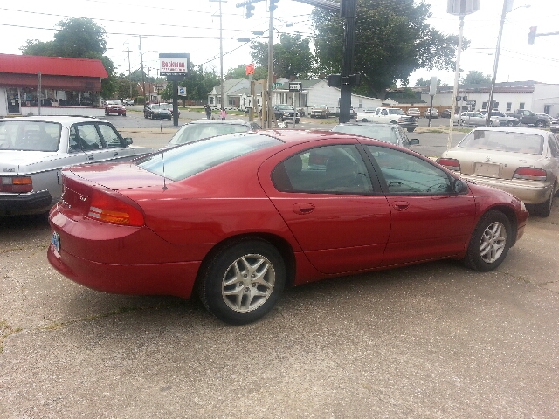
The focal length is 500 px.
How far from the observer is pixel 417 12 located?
6425 centimetres

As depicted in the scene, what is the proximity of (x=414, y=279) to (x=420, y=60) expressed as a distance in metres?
68.2

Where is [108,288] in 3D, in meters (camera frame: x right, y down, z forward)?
(-1.16, 0.54, 3.38)

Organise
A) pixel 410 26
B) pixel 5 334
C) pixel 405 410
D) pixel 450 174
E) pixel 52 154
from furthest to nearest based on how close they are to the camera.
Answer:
pixel 410 26
pixel 52 154
pixel 450 174
pixel 5 334
pixel 405 410

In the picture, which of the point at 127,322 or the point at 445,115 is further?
the point at 445,115

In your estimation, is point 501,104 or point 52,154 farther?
point 501,104

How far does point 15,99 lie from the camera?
41.4 metres

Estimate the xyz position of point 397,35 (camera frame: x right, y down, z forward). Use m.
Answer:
(15.05, -22.16, 62.97)

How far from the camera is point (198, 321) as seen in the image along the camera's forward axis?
3.83 metres

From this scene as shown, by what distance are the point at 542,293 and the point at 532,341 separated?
1.23m

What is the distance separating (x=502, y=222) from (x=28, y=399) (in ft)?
15.3

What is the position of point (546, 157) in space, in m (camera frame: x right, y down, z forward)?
(4.27, -0.83, 7.92)

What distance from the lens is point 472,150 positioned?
8367 mm

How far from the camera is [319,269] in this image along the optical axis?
407 centimetres

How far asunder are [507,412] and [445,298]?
1.71m

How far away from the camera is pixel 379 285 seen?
15.7 ft

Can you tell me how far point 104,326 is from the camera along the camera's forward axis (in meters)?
3.70

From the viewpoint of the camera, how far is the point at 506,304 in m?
4.47

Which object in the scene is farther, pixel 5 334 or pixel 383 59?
pixel 383 59

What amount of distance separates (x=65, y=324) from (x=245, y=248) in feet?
4.86

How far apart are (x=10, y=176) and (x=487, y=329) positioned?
5.24 meters

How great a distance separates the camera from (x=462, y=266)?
541 centimetres

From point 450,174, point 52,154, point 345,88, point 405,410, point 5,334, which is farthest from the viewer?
point 345,88
